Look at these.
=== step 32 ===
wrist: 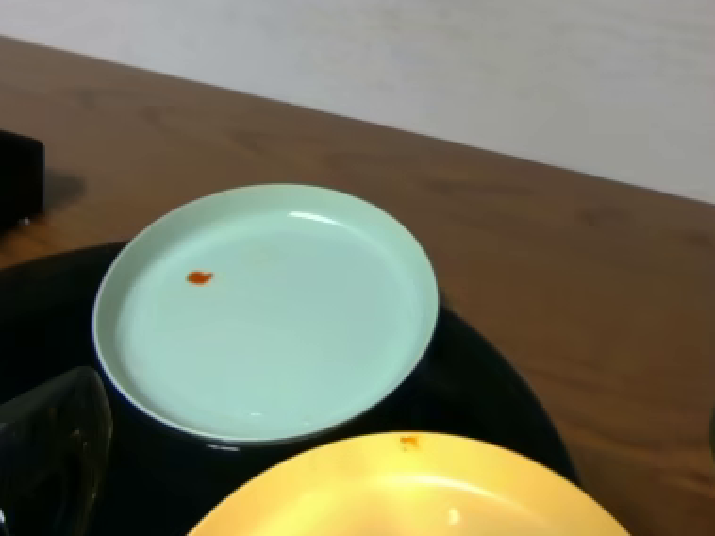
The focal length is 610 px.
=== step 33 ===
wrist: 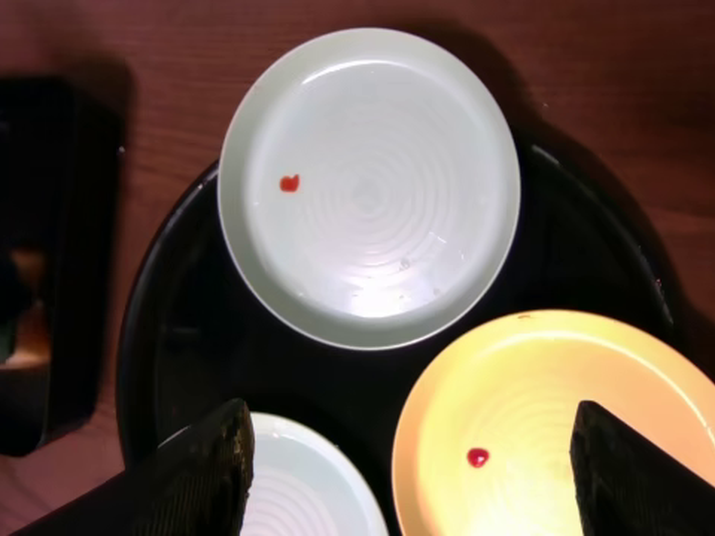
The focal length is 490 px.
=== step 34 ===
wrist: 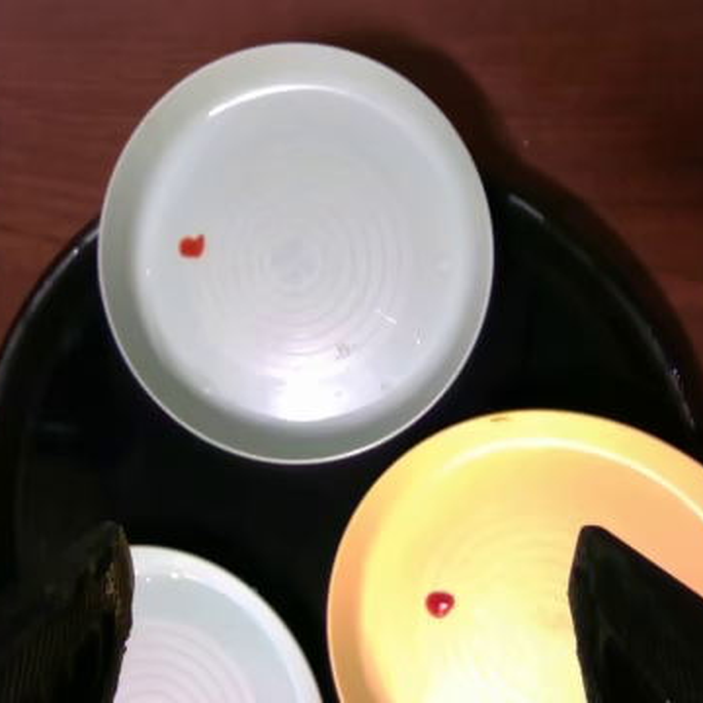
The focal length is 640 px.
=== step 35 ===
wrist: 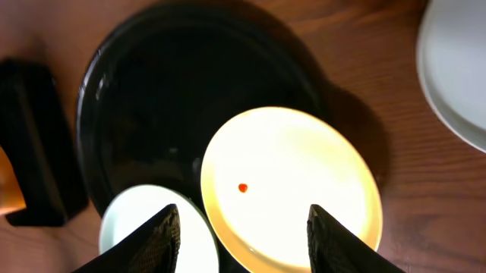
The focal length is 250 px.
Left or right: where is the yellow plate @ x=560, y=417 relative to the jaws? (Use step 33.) right
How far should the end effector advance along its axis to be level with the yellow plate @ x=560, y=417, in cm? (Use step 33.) 14.0 centimetres
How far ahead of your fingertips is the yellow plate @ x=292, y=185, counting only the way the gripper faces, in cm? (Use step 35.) 14.1 centimetres
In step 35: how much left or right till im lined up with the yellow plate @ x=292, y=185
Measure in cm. right 5.3 centimetres
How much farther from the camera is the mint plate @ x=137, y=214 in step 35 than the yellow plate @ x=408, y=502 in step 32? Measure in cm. 9.2 centimetres
